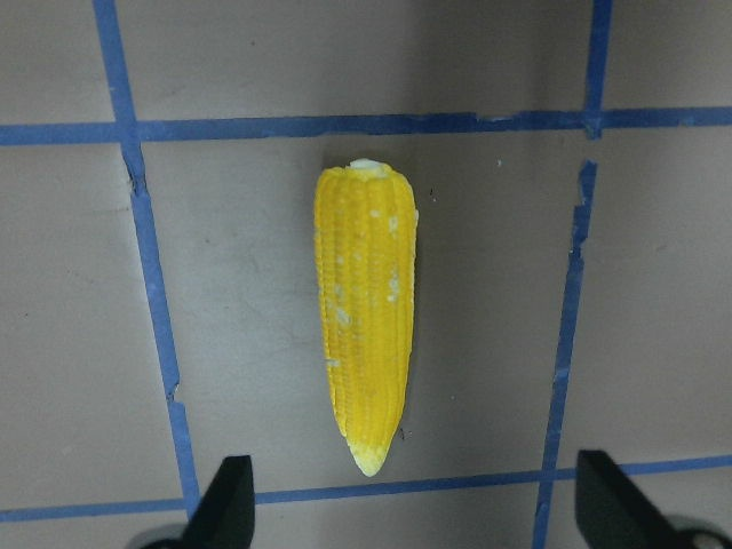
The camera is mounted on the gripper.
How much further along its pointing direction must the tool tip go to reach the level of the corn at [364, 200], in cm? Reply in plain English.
Projected onto the approach axis, the distance from the fingertips to the corn at [364, 200] comes to 8.8 cm.
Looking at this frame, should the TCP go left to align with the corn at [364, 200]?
Yep.
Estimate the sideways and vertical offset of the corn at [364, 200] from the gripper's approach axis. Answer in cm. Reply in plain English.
To center the corn at [364, 200] on the tool axis, the gripper moves 1.5 cm to the left and 8.2 cm up.
